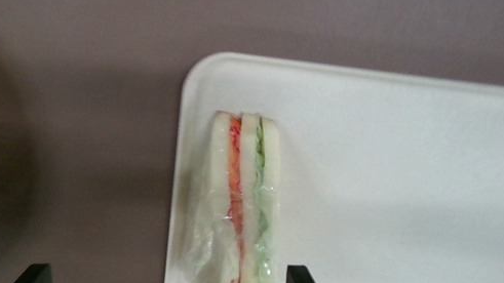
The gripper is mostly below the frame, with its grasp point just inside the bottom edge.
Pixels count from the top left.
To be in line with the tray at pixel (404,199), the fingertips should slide 17 cm right.
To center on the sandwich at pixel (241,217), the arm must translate right.
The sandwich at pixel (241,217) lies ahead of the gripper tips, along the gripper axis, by 11 cm.
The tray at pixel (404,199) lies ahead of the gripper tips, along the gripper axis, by 14 cm.
